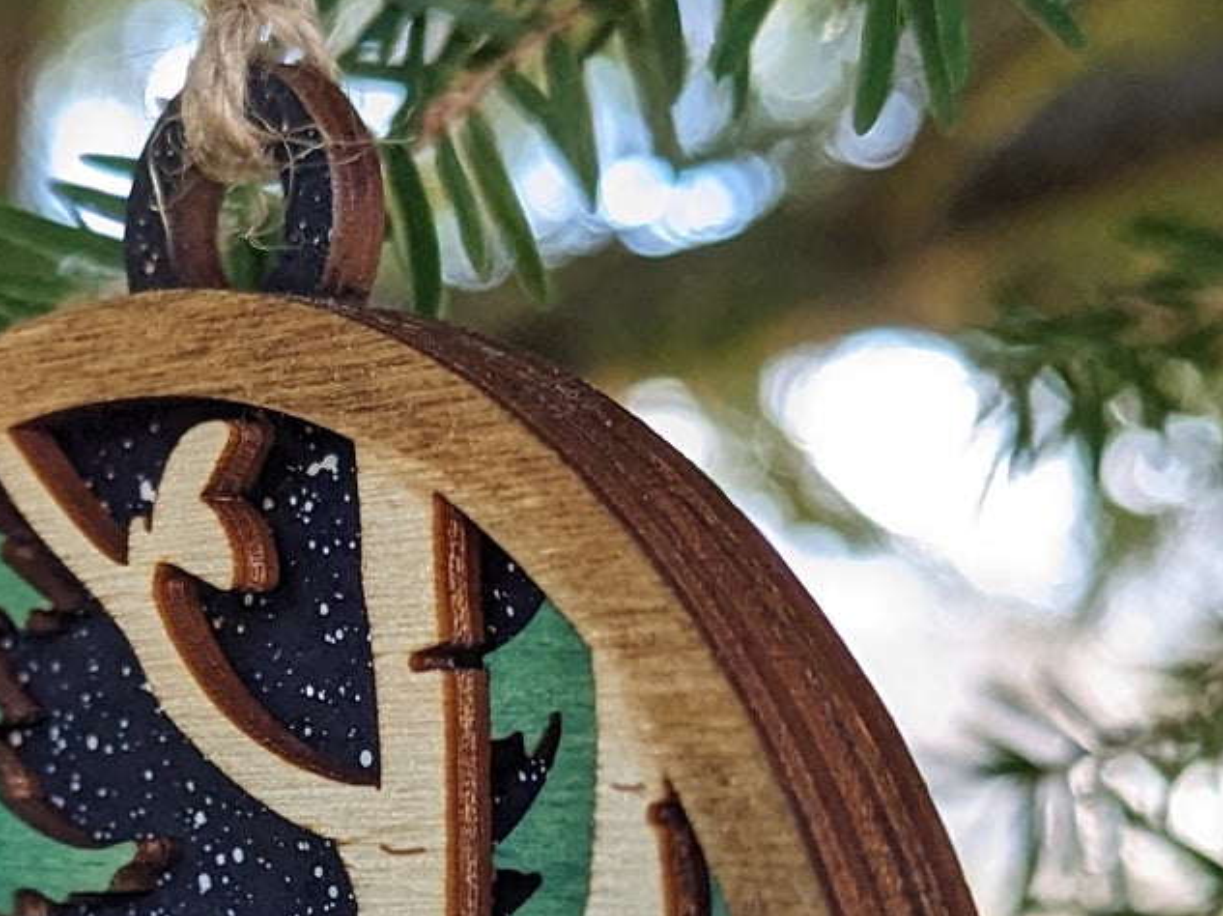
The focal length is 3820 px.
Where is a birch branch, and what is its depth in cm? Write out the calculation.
Position in the image: (172, 617)
Endpoints: (24, 428), (339, 839)
Size in pixels = √((339 - 24)² + (839 - 428)²) = 518 px
Actual size ≈ 2.3 cm
Distance = focal length × actual size / size in pixels = 3820 × 2.3 / 518 = 17.0 cm
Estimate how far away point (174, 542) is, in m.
0.169
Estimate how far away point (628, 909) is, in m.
0.152
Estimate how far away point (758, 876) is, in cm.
14.7
